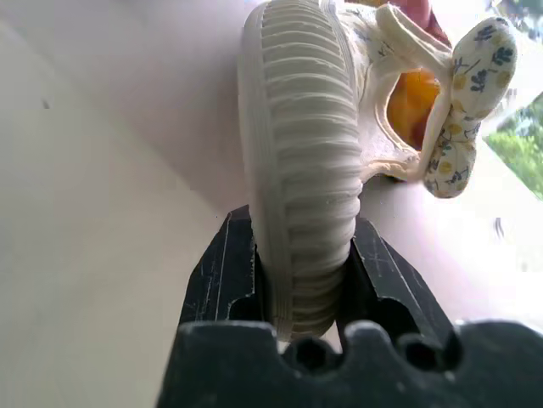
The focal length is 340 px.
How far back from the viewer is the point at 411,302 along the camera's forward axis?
0.06m

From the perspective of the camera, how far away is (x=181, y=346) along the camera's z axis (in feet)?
0.19

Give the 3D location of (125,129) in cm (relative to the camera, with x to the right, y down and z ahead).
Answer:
(-8.0, -4.1, 18.8)

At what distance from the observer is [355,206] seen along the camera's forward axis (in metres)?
0.07

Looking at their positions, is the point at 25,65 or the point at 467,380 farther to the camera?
the point at 25,65

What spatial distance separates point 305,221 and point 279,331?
0.03 m

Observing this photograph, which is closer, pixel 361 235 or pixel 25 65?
pixel 361 235

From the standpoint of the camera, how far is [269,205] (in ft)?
0.21

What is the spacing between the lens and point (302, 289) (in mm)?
68

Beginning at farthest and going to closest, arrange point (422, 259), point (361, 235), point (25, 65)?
point (422, 259)
point (25, 65)
point (361, 235)

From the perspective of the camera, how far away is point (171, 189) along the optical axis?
0.18 meters

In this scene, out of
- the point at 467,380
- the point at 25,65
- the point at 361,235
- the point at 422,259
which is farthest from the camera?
the point at 422,259

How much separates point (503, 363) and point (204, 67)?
24.4 centimetres

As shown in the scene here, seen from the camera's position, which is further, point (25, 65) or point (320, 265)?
point (25, 65)

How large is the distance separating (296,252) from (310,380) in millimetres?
22

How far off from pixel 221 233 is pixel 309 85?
0.04m

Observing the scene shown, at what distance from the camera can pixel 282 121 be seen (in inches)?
2.54

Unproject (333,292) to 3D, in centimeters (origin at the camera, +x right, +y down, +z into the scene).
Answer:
(1.4, 1.9, 7.1)

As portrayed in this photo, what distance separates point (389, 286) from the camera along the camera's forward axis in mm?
62

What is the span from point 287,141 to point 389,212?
0.800 feet

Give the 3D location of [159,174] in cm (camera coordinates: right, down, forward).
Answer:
(-6.0, -1.5, 18.5)

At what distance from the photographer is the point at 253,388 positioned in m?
0.05
